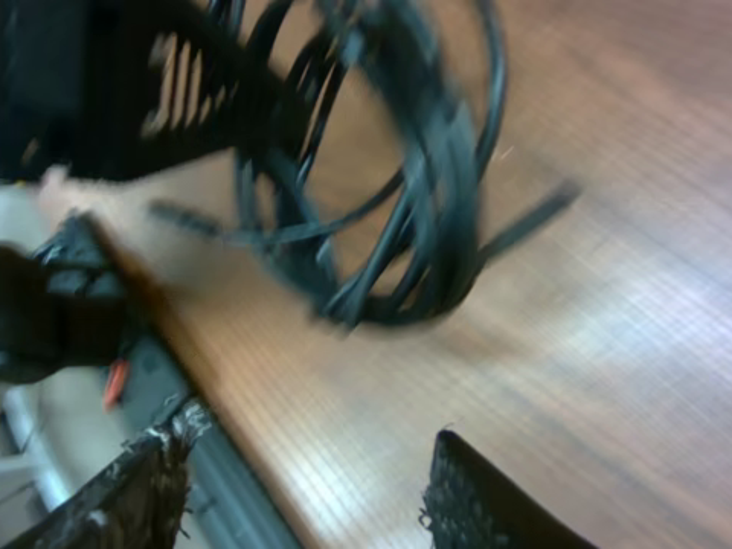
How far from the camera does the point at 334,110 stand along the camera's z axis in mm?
389

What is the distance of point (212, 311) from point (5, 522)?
1.95 meters

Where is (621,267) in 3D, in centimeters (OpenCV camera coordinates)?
(14.3, -0.4, 29.5)

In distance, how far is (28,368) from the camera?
311 millimetres

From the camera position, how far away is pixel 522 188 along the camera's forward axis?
32.3cm

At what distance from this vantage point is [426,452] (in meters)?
0.32

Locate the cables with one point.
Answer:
(395,170)

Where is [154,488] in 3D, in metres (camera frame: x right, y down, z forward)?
(-0.034, 0.034, 0.075)

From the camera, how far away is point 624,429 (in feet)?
0.93

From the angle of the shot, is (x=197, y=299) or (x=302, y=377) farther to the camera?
(x=197, y=299)

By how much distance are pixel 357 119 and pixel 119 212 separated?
26.1cm

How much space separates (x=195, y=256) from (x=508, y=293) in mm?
259

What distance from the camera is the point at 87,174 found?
134 mm

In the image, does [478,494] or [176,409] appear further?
[176,409]

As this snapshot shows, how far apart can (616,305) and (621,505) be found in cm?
10.6

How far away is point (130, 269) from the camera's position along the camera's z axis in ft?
1.48

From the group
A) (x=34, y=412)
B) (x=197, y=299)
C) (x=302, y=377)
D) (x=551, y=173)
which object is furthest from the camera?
(x=34, y=412)

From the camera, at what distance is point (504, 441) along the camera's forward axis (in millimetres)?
303
